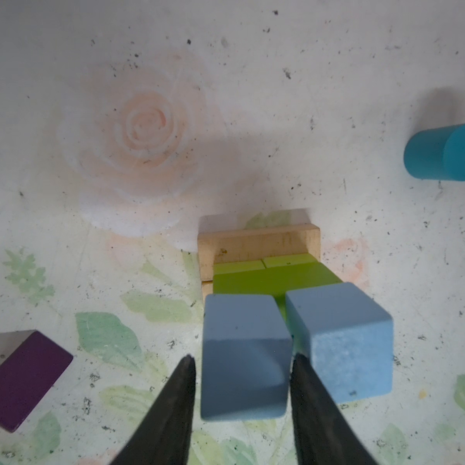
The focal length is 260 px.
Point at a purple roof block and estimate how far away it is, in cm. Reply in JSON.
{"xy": [12, 391], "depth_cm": 14.9}
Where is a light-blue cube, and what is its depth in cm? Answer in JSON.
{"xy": [340, 325], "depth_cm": 8.8}
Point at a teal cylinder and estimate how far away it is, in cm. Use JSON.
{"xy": [446, 154], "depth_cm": 14.3}
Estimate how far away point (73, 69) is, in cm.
14.1
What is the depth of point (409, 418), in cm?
21.6
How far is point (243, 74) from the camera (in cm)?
15.2
